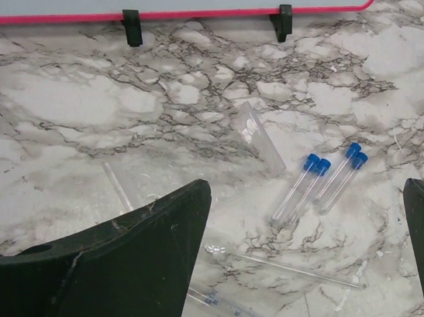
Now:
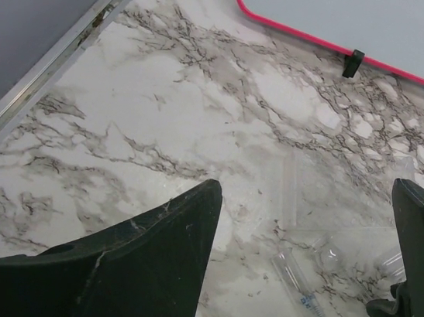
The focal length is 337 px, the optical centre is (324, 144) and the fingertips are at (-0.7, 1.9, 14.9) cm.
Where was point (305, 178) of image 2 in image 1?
[145, 181]
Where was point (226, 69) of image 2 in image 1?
out of view
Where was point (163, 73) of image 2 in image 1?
out of view
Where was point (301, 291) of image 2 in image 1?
[202, 293]
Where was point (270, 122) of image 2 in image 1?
[69, 141]
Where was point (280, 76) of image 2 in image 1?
[50, 81]
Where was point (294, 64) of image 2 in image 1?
[62, 58]
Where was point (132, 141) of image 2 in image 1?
out of view
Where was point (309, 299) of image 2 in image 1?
[213, 295]
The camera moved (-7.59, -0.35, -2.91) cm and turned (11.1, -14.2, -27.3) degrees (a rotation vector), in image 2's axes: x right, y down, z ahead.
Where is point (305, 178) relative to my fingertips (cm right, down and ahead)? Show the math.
Same point in image 1: (145, 181)
Lens distortion: small
With the camera's turn undone = (145, 181) rotated by (-11.1, 14.2, 27.3) degrees = (225, 178)
Disparity in x = 225 − 305 = -80 px
Pixels from centre = 225 − 324 = -99 px
Depth = (focal length × move right − pixels from centre × move ahead) ÷ disparity = (337 × (-7.59) − (-99) × (-2.91)) ÷ (-80) = (-2557.83 − 288.09) ÷ (-80) = -2845.92 ÷ (-80) = 35.6 cm
Right of the camera = (x − centre x) × depth ÷ focal length = (305 − 324) × 35.6 ÷ 337 = -2.0 cm
Down from the camera = (y − centre y) × depth ÷ focal length = (178 − 144) × 35.6 ÷ 337 = 3.6 cm
From the fingertips = (right, down, depth) − fingertips = (-2.0, 3.6, 35.6) − (-0.7, 1.9, 14.9) = (-1.3, 1.7, 20.7) cm
Would closing now pinch that exact spot? no
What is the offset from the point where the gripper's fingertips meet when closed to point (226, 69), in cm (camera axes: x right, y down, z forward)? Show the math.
Same point in image 1: out of view, so can't triangulate
Estimated depth ≈ 36.7 cm
Right of the camera = (x − centre x) × depth ÷ focal length = (226 − 324) × 36.7 ÷ 337 = -10.7 cm
Down from the camera = (y − centre y) × depth ÷ focal length = (69 − 144) × 36.7 ÷ 337 = -8.2 cm
From the fingertips = (right, down, depth) − fingertips = (-10.7, -8.2, 36.7) − (-0.7, 1.9, 14.9) = (-10.0, -10.1, 21.8) cm
Would closing now pinch that exact spot? no
